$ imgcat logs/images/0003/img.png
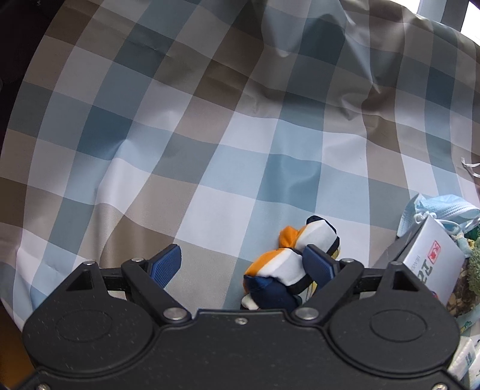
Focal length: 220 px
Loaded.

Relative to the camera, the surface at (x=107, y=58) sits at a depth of 211 mm.
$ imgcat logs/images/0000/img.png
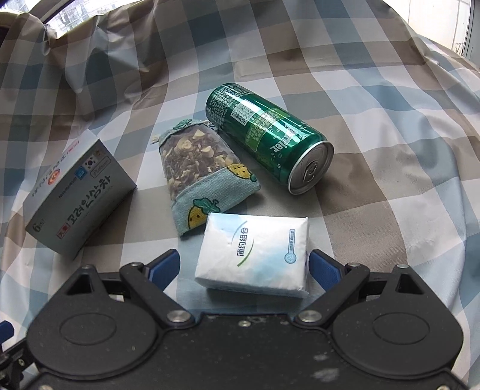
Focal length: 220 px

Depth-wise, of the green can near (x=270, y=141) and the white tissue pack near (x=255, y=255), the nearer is the white tissue pack.
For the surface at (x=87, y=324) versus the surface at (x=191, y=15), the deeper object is the surface at (x=191, y=15).
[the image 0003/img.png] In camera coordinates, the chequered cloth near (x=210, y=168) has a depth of 252 mm.
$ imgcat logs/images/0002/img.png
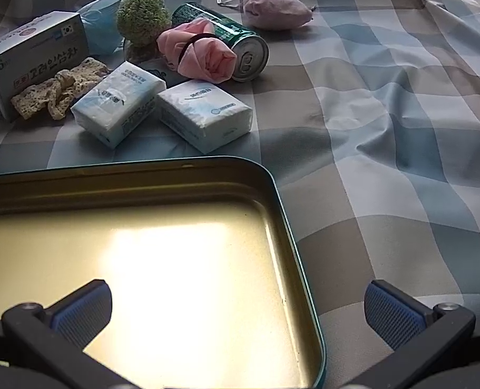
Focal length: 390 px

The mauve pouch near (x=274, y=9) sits 473 mm from the camera.
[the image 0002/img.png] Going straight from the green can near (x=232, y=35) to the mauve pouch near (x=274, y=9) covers 130 mm.
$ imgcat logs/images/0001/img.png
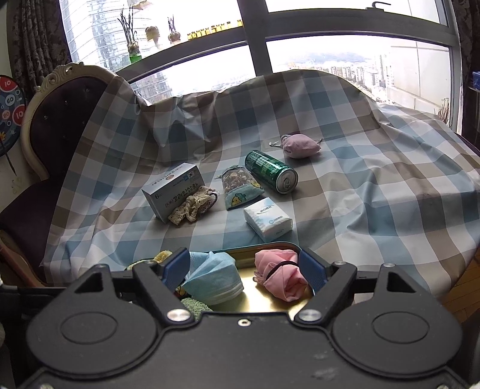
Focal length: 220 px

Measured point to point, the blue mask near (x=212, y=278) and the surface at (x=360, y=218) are 248 mm apart.
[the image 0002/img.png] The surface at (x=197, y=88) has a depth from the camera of 346 mm.
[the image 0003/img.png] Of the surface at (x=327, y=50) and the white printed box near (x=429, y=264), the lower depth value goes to the white printed box near (x=429, y=264).
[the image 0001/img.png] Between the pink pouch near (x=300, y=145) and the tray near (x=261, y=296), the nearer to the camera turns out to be the tray.
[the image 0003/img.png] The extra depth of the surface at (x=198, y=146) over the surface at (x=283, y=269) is 132 mm.
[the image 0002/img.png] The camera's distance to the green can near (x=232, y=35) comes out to 384 mm.
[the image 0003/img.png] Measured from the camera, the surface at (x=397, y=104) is 286 mm away.
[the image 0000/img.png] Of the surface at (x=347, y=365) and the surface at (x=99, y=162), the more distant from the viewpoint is the surface at (x=99, y=162).
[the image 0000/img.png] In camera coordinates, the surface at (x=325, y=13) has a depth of 305 mm.
